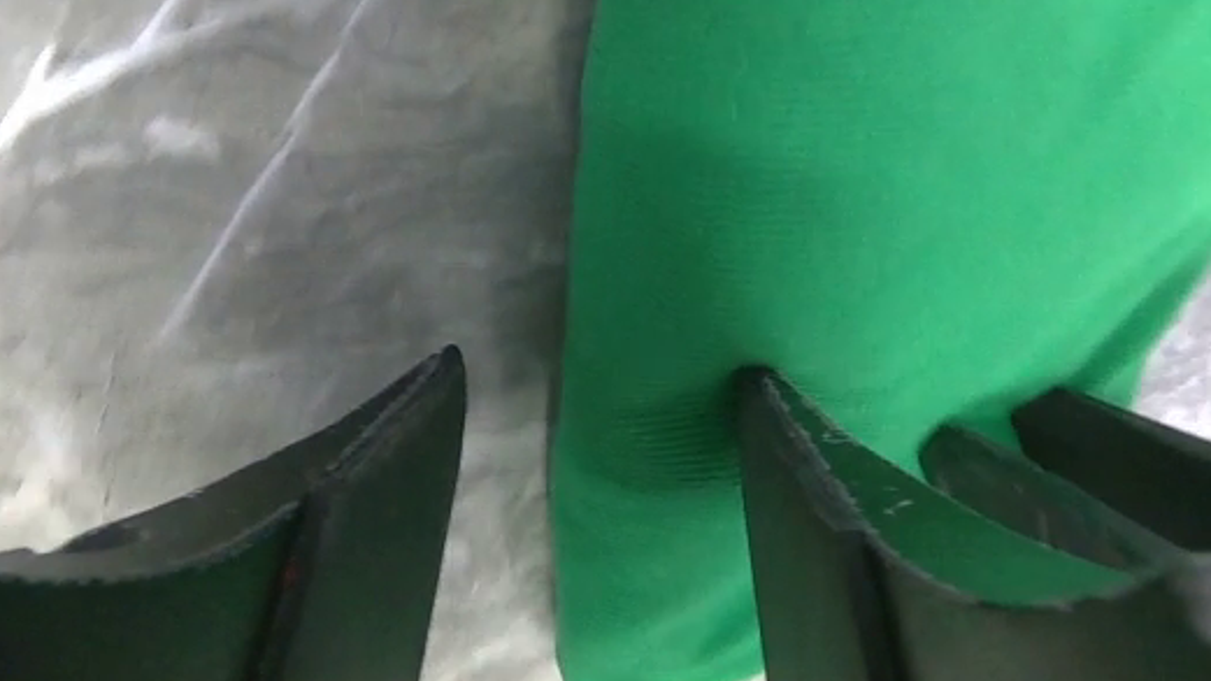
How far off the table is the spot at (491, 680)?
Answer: approximately 0 millimetres
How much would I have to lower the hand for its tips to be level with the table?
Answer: approximately 20 millimetres
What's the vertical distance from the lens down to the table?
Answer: approximately 126 millimetres
